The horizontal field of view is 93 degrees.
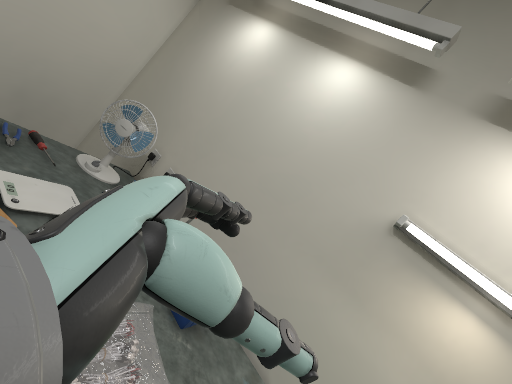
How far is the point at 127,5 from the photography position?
149.1cm

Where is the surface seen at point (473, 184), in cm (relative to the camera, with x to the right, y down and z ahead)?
(71.6, -2.5, 79.9)

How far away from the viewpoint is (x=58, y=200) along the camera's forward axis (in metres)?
0.804

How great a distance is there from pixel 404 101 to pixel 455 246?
0.566 metres

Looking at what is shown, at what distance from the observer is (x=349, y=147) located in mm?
998

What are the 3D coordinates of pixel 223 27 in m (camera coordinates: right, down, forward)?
(-0.205, -1.037, 1.530)

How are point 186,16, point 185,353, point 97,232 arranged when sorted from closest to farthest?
point 97,232, point 185,353, point 186,16

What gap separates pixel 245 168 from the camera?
3.845 feet

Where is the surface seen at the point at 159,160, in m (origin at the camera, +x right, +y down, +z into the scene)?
(-0.567, -0.185, 1.427)

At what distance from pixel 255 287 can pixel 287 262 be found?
17.0 cm

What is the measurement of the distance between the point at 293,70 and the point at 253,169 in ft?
1.792

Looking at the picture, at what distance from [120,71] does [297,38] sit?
123.6 cm

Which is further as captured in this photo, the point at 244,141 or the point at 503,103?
the point at 244,141

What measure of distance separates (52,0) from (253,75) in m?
1.131

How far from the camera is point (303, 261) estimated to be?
94.6cm

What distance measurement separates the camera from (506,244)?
28.61 inches

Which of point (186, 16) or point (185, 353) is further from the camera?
point (186, 16)

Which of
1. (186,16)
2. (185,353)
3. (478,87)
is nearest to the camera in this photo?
(185,353)

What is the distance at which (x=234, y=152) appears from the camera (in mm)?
1225

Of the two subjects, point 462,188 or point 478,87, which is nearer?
point 462,188

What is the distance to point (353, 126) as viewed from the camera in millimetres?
1016

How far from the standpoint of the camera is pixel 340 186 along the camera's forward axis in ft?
3.178

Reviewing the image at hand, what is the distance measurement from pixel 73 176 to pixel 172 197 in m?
1.167
